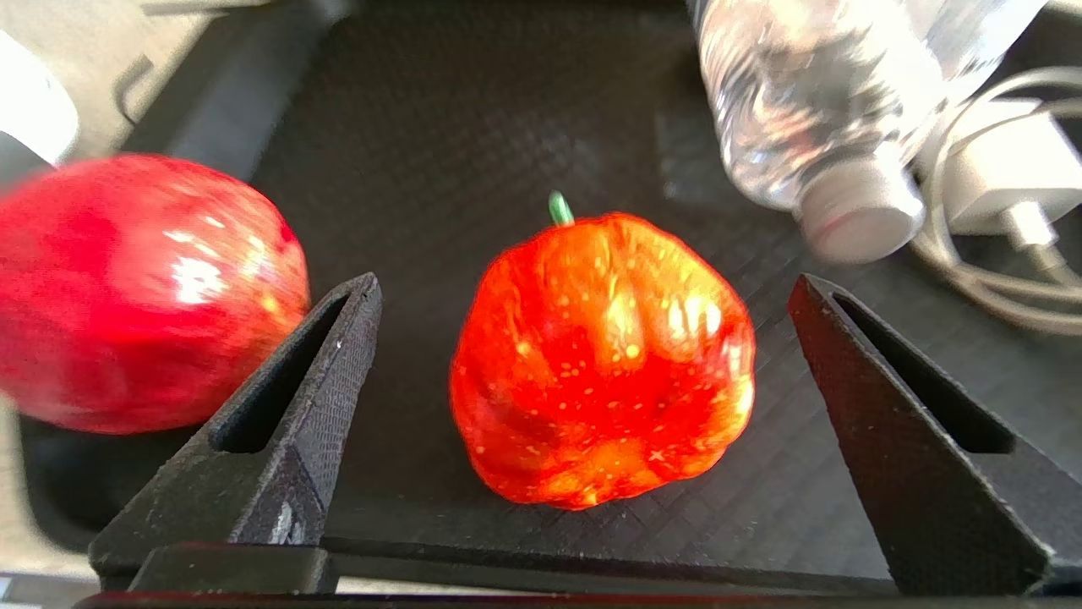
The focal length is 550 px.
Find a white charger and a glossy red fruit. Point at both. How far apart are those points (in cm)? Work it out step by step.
White charger: pixel (1006, 181), depth ≈ 18.1 cm
Glossy red fruit: pixel (144, 292), depth ≈ 13.9 cm
Offset across the image ≈ 25.9 cm
Depth offset = 18.1 - 13.9 = 4.2 cm
Total distance = sqrt(offset across the image^2 + depth offset^2) = sqrt(25.9^2 + 4.2^2) = 26.2 cm
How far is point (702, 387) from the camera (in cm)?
11.2
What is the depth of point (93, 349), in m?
0.138
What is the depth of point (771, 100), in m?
0.186
